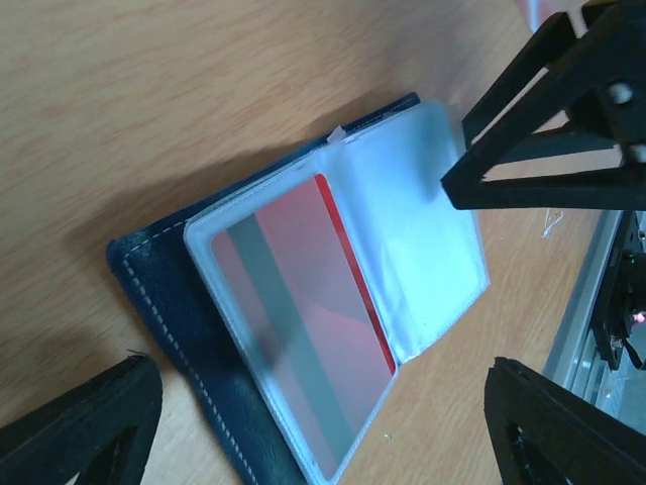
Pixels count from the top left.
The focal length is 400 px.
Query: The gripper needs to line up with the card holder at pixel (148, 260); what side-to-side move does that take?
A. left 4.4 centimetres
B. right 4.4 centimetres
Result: A
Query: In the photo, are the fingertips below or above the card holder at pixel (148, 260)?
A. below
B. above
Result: A
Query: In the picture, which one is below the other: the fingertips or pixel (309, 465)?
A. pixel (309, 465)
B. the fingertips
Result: A
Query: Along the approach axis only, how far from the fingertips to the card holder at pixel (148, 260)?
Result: 1.4 centimetres.
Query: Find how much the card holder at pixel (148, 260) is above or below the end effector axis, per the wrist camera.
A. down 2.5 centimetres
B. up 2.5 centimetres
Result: B
